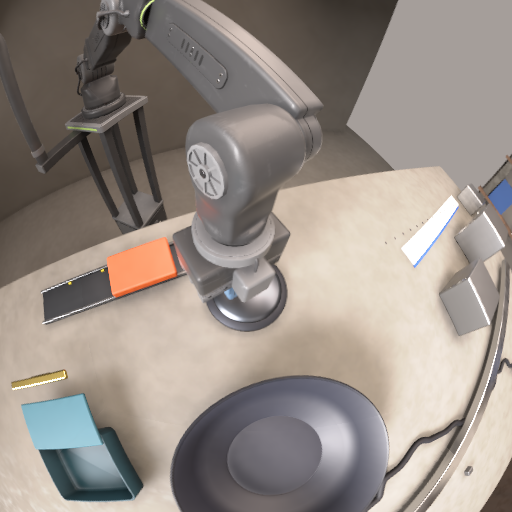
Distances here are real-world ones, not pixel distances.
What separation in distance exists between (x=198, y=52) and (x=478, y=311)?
676mm

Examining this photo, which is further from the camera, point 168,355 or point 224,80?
point 168,355

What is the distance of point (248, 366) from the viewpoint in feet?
1.05

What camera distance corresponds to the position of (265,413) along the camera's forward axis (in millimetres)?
275

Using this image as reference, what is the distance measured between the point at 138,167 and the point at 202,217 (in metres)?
1.82

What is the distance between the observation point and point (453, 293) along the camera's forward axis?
39.4 centimetres

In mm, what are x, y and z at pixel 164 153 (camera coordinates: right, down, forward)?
(-789, -884, 1676)

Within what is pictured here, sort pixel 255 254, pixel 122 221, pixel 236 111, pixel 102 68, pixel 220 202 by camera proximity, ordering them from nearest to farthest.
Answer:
pixel 236 111 < pixel 220 202 < pixel 255 254 < pixel 102 68 < pixel 122 221

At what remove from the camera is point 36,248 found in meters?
1.08

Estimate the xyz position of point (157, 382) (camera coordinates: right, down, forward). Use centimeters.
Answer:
(-15.2, 19.6, 28.4)

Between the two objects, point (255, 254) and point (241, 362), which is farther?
point (241, 362)

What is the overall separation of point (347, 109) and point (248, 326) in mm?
2716

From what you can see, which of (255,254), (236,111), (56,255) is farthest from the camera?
(56,255)

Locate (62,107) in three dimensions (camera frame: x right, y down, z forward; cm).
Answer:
(-132.0, -101.3, 86.3)

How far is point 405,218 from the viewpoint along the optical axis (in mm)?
555

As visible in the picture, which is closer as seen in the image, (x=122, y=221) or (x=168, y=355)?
(x=168, y=355)

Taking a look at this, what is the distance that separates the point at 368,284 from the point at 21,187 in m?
2.39

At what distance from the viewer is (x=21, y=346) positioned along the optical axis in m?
0.24

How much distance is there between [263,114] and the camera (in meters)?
0.10

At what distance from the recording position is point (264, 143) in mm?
99

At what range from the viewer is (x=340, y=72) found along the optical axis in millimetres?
1565

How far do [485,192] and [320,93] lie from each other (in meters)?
1.77

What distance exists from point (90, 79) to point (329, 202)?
0.69 meters
